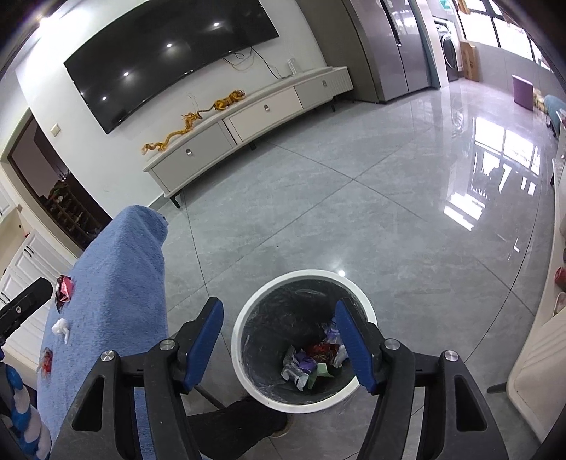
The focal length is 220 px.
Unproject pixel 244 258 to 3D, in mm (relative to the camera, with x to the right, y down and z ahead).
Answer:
(-143, 50, 882)

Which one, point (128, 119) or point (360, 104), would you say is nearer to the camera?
point (128, 119)

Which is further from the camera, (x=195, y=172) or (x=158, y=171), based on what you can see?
(x=195, y=172)

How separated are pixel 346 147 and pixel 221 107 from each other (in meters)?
0.960

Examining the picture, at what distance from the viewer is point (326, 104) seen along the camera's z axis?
5.569 feet

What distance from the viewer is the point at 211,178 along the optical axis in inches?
62.15

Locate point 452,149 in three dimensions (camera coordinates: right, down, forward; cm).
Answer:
(92.6, -52.0, 79.9)

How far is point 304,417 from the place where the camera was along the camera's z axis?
429 mm

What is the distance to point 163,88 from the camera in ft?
3.626

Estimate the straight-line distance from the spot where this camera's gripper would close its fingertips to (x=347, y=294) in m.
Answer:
0.258

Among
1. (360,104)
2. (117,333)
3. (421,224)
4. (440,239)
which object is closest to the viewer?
(117,333)

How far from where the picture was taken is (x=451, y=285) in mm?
480

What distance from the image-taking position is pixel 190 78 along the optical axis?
1.189 m

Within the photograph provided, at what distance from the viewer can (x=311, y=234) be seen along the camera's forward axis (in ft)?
2.702

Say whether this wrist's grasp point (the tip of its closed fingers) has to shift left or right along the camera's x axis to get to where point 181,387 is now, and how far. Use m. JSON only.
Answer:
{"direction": "left", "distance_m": 0.036}

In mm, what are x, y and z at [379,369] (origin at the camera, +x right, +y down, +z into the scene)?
(37, 46, 66)

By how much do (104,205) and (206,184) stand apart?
0.986 metres

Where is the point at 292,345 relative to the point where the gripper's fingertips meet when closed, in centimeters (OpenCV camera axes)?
(2.9, 19.3, 34.1)

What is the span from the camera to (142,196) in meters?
1.561

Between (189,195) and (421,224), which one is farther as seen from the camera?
(189,195)

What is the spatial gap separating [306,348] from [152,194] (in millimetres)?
1756

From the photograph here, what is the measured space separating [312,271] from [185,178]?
1.357 m

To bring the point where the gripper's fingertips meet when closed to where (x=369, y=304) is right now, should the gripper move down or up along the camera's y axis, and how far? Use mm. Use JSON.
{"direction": "down", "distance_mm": 55}

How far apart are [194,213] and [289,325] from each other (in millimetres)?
1112

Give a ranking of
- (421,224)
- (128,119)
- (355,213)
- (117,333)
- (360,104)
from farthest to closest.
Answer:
(360,104) → (128,119) → (355,213) → (421,224) → (117,333)

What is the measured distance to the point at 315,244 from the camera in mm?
782

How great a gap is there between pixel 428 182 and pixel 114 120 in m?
1.991
